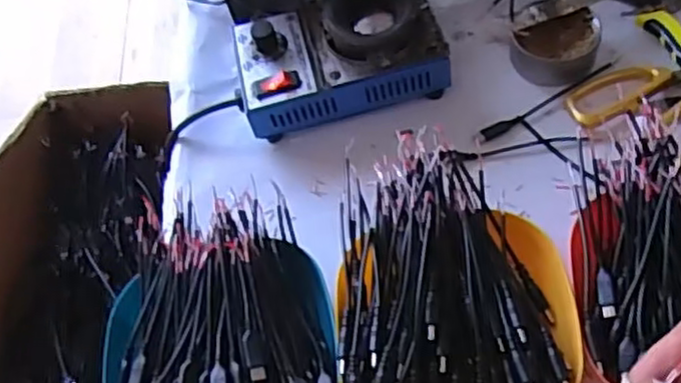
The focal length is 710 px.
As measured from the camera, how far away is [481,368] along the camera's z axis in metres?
0.378

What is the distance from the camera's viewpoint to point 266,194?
46.8cm

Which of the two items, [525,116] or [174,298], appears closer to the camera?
[174,298]

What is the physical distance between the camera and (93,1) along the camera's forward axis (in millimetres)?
1443

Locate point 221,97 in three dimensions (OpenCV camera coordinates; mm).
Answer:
(-93, -75, 571)

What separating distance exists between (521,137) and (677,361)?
0.270 meters

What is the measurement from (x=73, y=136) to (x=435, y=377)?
0.579 m

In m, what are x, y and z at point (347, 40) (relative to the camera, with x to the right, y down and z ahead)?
(0.005, -0.106, 0.500)

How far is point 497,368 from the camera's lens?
0.379 m

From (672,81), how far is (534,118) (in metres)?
0.099

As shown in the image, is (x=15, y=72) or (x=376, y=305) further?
(x=15, y=72)

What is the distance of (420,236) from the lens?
413mm

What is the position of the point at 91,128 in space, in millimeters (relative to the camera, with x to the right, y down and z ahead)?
(-280, -71, 821)

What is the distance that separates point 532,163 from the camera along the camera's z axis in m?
0.485

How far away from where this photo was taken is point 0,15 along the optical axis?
4.876 feet

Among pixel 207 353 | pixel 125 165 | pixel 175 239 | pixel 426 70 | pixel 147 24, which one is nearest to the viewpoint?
pixel 207 353

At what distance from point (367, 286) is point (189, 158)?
0.632ft

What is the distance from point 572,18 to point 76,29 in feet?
3.773

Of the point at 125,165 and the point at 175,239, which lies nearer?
the point at 175,239

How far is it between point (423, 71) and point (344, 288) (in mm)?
173

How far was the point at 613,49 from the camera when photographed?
52.3cm

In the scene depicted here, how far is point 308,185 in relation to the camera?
1.668 ft

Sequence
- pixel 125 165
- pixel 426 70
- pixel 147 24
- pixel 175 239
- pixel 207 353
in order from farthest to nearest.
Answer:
pixel 147 24
pixel 125 165
pixel 426 70
pixel 175 239
pixel 207 353
